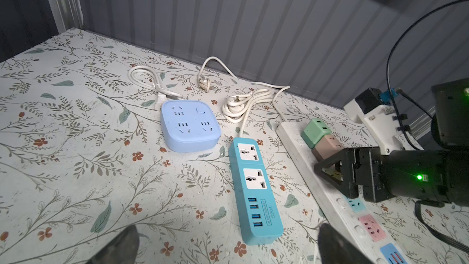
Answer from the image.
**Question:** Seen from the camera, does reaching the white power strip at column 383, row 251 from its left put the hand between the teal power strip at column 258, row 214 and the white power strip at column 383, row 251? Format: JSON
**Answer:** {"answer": "yes"}

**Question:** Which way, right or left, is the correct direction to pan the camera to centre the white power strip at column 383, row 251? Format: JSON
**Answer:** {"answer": "right"}

